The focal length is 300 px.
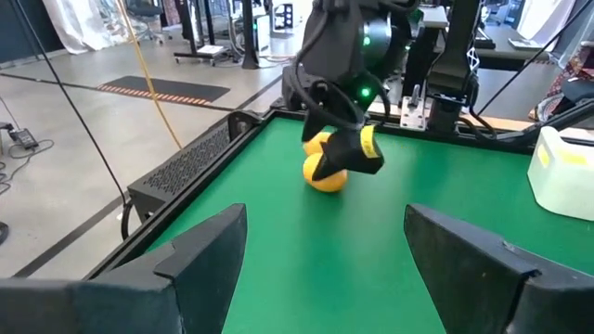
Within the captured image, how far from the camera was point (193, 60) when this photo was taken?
13.788 feet

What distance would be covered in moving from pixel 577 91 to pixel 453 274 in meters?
2.937

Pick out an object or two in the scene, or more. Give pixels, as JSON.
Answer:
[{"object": "fruits", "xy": [329, 184]}]

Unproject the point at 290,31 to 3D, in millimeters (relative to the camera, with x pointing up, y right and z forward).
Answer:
(2430, -151, 5233)

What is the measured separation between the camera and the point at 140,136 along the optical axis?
2.407 m

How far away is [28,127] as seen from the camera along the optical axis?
252.7 cm

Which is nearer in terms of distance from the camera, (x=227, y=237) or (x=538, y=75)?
(x=227, y=237)

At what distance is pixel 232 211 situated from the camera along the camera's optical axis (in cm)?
9.8

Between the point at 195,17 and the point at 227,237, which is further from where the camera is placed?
the point at 195,17

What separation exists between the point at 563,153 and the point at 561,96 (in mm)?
2670

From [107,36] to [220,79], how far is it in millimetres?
2497

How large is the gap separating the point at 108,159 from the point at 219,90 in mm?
1480

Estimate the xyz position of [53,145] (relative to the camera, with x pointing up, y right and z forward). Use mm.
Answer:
(193, -1892, 2287)

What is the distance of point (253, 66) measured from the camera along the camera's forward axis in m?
3.932

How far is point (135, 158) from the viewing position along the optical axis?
2.143 m

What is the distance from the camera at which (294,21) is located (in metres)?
5.161

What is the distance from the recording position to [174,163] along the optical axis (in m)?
1.029

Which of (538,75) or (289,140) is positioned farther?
(538,75)
